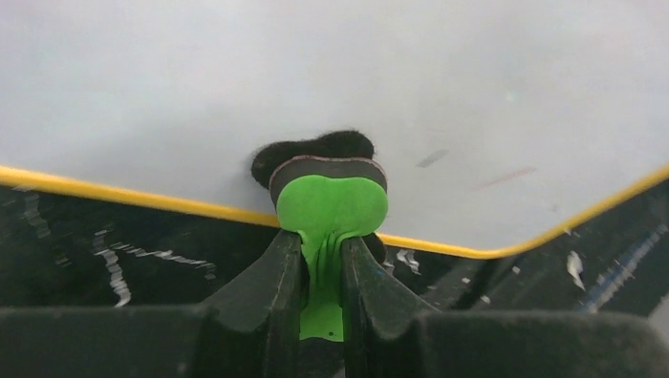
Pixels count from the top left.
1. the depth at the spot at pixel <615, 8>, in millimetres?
about 111 millimetres
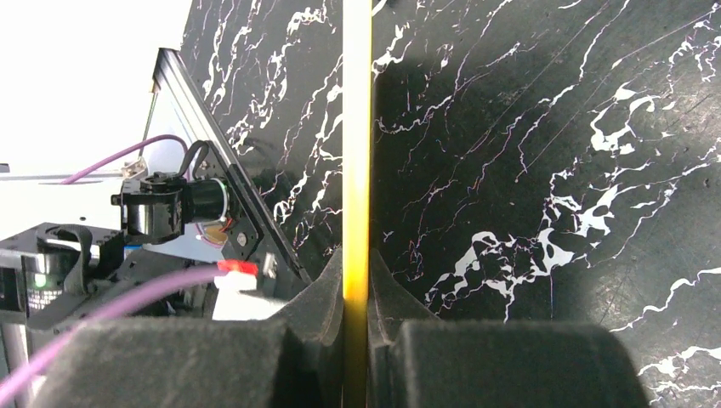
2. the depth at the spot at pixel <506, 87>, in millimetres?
about 273 millimetres
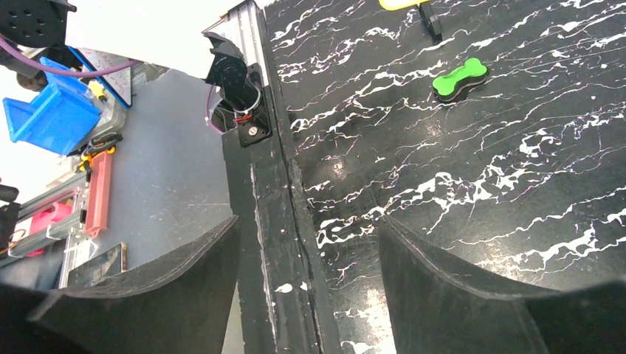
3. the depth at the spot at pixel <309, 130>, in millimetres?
about 578 millimetres
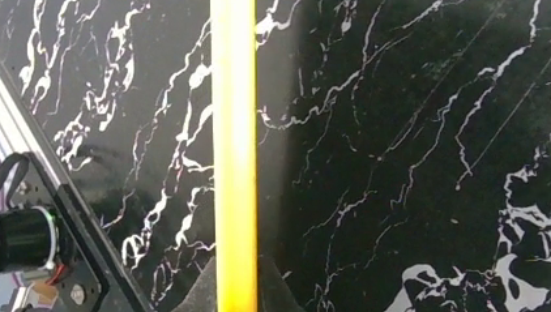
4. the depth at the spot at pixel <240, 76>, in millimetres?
about 82 millimetres
